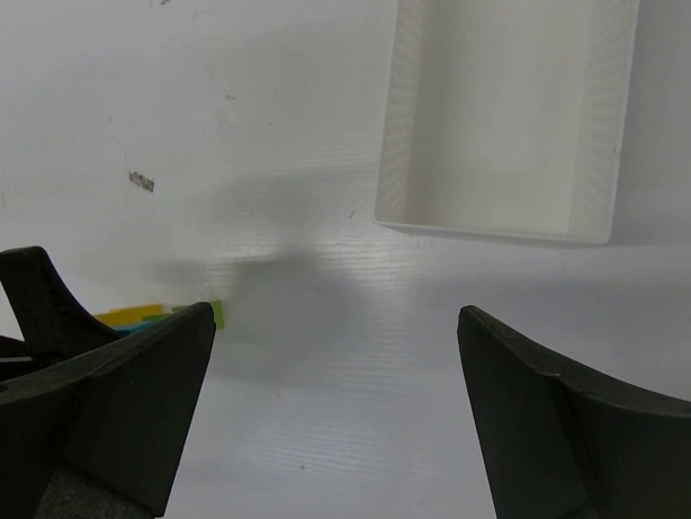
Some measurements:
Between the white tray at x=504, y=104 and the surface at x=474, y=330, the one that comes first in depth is the surface at x=474, y=330.
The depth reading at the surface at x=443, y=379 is 0.330 meters.
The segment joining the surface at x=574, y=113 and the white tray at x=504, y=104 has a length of 0.047 meters.
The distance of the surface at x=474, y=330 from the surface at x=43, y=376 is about 0.106 meters.
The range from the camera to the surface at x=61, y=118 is 0.437 meters.
